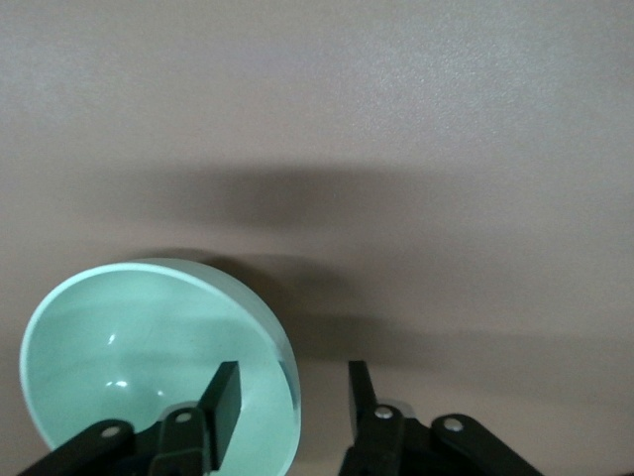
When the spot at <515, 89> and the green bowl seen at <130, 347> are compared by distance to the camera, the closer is the spot at <515, 89>.
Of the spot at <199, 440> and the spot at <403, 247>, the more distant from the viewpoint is the spot at <403, 247>.
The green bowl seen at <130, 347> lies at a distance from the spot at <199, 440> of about 11.2 centimeters.
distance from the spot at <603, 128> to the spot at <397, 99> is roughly 9.0 centimeters
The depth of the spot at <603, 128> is 16.5 centimeters.
